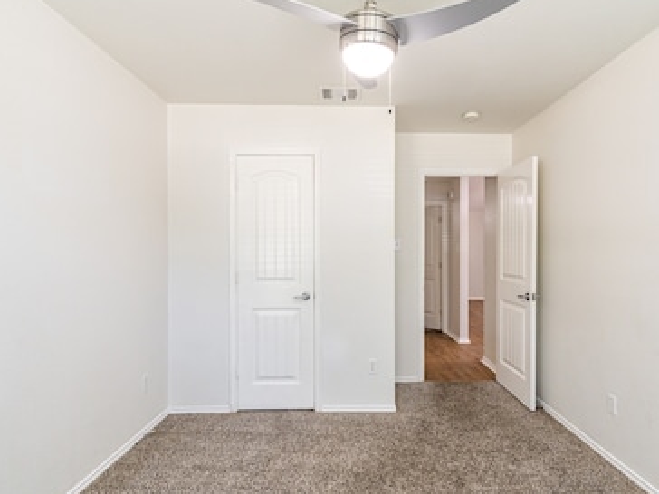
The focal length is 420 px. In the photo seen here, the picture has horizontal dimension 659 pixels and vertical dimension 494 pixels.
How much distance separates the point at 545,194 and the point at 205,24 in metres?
2.63

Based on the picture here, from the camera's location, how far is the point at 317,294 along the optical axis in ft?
10.9

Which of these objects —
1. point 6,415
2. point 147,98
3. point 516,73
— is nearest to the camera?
point 6,415

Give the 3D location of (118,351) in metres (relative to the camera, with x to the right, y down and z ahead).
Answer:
(-1.25, 0.65, 2.68)

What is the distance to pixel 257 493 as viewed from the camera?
218cm

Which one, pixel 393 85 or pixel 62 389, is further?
pixel 393 85

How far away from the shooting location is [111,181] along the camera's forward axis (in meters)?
2.63

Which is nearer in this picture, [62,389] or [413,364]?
[62,389]

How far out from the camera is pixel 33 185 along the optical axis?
202 cm

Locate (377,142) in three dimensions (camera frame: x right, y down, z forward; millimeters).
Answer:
(397, -806, 3294)

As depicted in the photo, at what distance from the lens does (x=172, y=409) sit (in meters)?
3.34

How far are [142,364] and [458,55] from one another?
2.79 metres

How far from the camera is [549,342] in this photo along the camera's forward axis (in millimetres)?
3138

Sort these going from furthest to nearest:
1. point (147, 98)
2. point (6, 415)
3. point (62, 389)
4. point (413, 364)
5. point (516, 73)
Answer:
point (413, 364) > point (147, 98) > point (516, 73) > point (62, 389) > point (6, 415)

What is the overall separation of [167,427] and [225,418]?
39 centimetres

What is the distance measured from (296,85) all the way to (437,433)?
2551 millimetres

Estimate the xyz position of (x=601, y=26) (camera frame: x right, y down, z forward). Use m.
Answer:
(1.35, -1.08, 2.00)

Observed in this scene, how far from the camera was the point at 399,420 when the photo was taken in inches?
120

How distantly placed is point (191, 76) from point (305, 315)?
1.84 m

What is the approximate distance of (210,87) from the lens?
3045 millimetres

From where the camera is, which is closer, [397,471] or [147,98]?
[397,471]

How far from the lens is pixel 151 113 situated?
313cm

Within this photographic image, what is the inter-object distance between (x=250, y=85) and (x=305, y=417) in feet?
7.90
